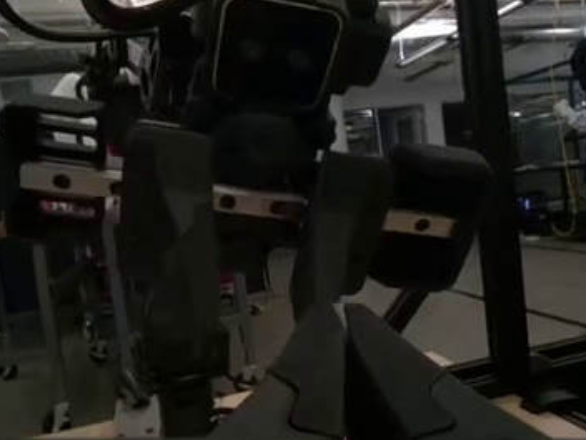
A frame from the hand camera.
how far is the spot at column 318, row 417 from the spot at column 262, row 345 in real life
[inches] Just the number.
133.9

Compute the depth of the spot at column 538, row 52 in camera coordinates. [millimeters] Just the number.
5195

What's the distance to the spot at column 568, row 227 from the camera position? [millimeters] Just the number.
4968

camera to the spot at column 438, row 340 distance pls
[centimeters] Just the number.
312.1

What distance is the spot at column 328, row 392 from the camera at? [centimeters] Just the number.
6.9

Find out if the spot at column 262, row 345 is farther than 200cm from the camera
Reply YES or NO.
YES

